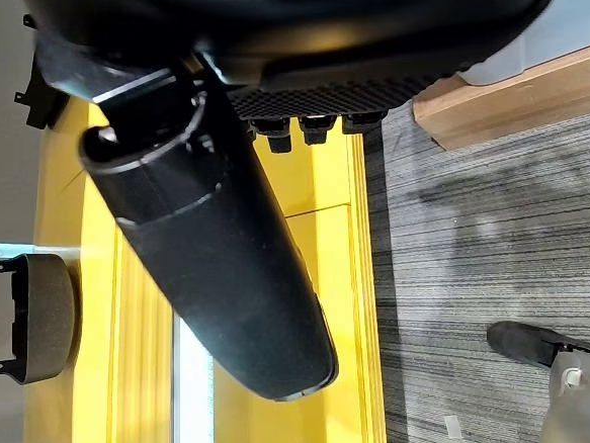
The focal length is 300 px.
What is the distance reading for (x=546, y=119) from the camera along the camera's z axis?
0.524 meters

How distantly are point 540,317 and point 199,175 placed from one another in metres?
0.660

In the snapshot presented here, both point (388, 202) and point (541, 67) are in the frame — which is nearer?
point (541, 67)

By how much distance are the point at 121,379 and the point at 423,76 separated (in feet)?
1.058

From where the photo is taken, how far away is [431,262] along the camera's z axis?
64.8 cm

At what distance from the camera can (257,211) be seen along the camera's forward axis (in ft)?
0.227

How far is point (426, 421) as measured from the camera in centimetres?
63.0

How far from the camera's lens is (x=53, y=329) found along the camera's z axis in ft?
1.011

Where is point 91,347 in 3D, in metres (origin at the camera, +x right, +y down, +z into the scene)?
(-0.202, 0.125, 0.298)

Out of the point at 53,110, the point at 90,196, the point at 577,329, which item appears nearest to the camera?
the point at 90,196

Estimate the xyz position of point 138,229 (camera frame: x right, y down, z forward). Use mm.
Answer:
(-32, 1, 62)

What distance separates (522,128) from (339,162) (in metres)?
0.322

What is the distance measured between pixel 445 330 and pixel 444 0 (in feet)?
2.244

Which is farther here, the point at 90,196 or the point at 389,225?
the point at 389,225

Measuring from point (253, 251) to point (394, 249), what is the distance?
678 millimetres

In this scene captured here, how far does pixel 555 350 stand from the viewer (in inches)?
19.04

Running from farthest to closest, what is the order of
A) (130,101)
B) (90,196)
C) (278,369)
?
(90,196)
(278,369)
(130,101)

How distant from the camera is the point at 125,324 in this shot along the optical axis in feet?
0.911

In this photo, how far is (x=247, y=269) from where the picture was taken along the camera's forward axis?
0.232 ft

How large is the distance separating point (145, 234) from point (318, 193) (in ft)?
1.868

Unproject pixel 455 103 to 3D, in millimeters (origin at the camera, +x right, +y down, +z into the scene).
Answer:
(245, -181, 483)

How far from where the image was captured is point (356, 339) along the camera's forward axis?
54.4 cm

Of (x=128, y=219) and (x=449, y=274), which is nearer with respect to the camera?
(x=128, y=219)
